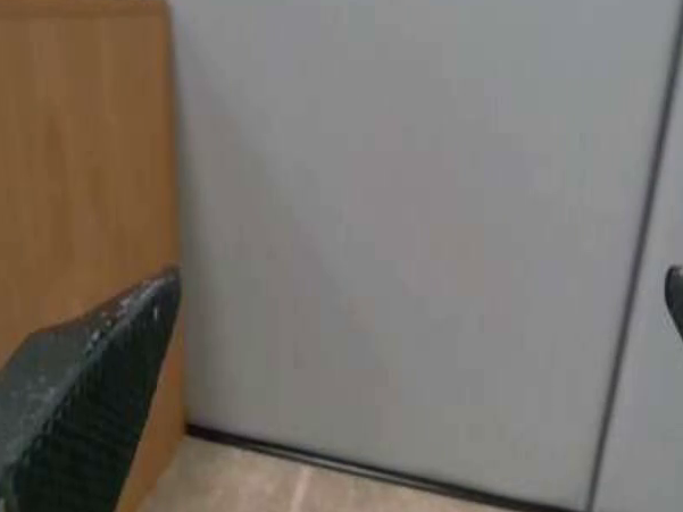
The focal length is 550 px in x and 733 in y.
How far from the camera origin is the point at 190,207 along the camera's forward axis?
0.730 m

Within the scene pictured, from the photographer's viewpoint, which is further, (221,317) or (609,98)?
(221,317)

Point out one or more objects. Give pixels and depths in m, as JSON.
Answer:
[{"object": "wooden nightstand", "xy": [35, 181], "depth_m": 0.489}]

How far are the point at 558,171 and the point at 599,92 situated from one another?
7.6 cm

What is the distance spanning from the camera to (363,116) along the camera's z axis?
25.42 inches

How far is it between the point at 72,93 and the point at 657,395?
695mm

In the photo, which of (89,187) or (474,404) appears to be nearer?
(89,187)

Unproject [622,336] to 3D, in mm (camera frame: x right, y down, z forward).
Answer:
(341, 73, 644)

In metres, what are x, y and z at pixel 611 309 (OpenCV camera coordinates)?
(0.324, 0.048, 0.638)

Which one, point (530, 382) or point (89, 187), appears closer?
point (89, 187)

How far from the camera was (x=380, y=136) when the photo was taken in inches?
25.50

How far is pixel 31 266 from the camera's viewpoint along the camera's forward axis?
19.43 inches

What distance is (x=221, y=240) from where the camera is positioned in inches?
28.87

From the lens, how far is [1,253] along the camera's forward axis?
0.461 metres

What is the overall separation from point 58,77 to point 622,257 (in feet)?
1.963

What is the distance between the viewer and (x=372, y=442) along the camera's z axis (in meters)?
0.766

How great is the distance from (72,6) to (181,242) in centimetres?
28.7

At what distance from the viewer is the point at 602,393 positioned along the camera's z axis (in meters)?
0.670
